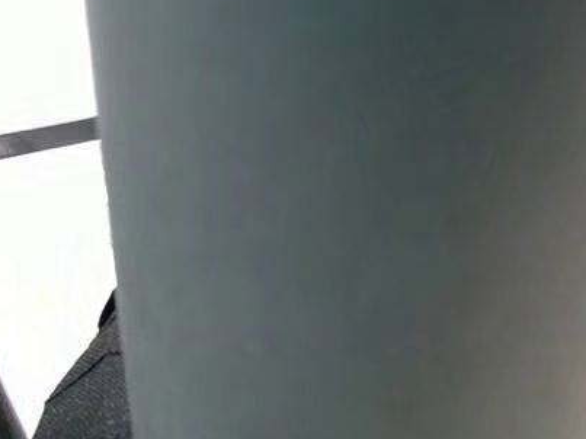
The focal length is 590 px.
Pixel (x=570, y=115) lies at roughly 40 millimeters from the camera.
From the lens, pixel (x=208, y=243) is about 46 millimeters away.
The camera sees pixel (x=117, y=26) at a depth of 44 millimeters.
